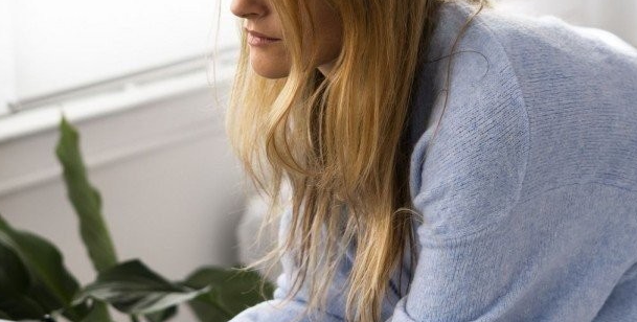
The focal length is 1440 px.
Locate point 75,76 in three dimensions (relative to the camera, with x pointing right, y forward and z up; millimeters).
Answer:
(-415, 2442, 144)

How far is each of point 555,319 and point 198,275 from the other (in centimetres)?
91

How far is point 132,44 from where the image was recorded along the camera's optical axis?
2573 mm

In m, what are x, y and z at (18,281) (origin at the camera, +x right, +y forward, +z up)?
(-0.41, 1.94, -0.17)

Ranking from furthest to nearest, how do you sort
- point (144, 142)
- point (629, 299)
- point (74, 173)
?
point (144, 142) > point (74, 173) > point (629, 299)

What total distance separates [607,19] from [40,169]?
98.6 inches

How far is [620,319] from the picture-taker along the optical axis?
1475 millimetres

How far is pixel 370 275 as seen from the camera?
137cm

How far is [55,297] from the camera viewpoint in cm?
197

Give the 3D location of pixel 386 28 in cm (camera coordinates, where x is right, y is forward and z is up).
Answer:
(6, 130, 12)

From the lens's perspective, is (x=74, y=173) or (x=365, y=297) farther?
(x=74, y=173)

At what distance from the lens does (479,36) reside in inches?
51.5

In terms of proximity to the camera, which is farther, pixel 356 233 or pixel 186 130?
pixel 186 130

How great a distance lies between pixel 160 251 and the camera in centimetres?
265

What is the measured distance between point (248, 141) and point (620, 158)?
39 centimetres

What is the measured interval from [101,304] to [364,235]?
776 mm

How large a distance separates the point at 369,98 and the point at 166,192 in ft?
4.54

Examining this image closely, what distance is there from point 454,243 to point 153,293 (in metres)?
0.81

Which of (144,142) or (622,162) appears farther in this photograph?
(144,142)

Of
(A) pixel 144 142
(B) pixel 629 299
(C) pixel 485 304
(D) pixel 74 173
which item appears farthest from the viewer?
(A) pixel 144 142

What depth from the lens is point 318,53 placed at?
132 centimetres

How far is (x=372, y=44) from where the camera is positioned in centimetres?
130

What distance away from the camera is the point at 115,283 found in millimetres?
1956
